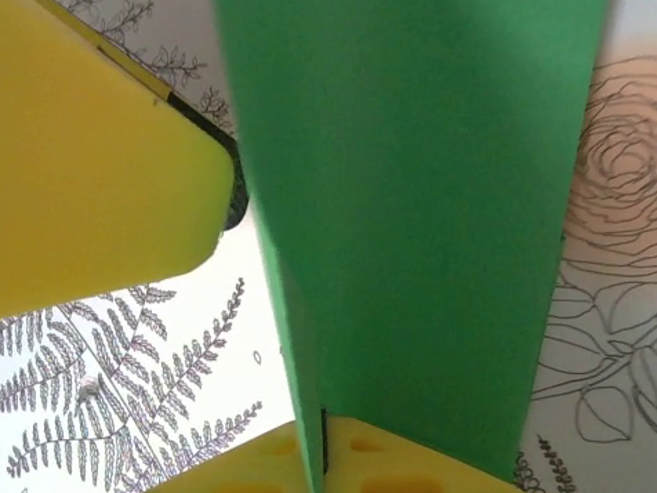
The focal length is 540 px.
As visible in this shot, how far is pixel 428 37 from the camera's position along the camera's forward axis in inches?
4.28

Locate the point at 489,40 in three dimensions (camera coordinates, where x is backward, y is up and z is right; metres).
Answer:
(-0.103, 0.039, 0.031)

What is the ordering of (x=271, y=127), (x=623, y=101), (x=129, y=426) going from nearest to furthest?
(x=623, y=101) < (x=271, y=127) < (x=129, y=426)

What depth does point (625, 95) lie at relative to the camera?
0.308ft

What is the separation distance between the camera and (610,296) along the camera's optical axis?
0.299 feet

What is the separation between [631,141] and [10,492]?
0.184 m

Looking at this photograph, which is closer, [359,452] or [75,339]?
[359,452]

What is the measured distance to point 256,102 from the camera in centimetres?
11.9

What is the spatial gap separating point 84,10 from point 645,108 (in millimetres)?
165

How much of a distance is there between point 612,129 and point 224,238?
0.281 ft

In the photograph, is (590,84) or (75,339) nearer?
(590,84)

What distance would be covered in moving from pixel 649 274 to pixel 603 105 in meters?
0.030

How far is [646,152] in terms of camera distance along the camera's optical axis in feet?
0.299

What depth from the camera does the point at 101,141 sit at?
5.1 centimetres

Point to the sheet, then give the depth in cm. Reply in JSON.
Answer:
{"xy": [423, 158], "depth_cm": 10.6}

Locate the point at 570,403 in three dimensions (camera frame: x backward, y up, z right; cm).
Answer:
(-9.2, -2.7, 4.1)

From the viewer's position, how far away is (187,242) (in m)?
0.064

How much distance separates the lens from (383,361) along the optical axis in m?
0.104
